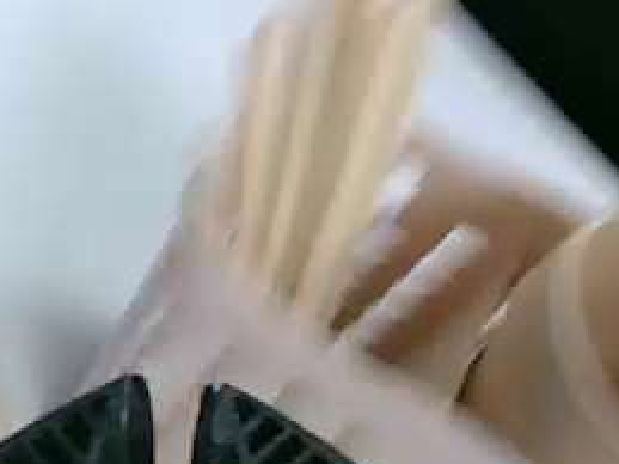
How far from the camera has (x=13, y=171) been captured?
15.60 inches

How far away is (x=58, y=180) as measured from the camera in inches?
15.83

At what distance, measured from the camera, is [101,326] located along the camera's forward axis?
14.93 inches

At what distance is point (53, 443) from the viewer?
11.4 cm

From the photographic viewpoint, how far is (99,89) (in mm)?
432

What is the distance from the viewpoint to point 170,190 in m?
0.422

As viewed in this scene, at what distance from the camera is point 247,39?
1.574 ft

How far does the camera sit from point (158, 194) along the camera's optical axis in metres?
0.418

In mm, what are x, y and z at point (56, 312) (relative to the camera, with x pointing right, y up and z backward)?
(-89, -28, -375)

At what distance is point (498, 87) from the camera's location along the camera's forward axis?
0.525m
